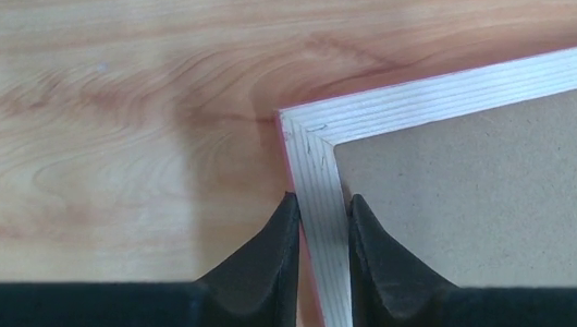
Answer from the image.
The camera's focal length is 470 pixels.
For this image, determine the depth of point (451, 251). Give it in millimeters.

166 mm

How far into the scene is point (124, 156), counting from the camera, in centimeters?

15.4 cm

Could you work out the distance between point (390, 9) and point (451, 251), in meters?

0.088 m

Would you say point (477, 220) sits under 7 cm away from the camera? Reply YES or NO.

NO

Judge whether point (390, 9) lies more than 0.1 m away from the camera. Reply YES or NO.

YES

